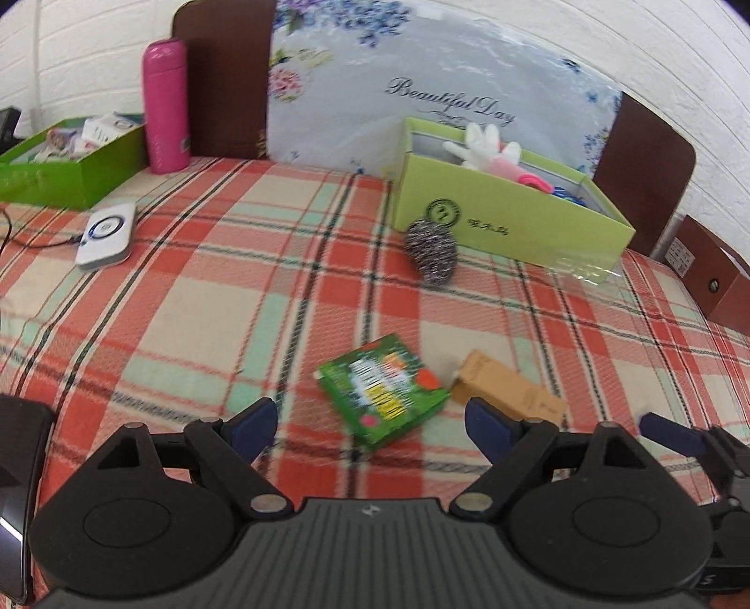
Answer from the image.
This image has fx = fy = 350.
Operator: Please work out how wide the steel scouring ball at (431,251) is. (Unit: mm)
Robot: approx. 43 millimetres
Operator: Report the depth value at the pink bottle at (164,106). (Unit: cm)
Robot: approx. 33.6 centimetres
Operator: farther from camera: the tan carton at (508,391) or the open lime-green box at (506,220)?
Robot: the open lime-green box
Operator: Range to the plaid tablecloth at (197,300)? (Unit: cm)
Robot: approx. 24.9 centimetres
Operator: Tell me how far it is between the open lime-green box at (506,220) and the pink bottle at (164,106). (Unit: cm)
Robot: approx. 44.7 centimetres
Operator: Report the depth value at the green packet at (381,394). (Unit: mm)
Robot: approx. 203 millimetres
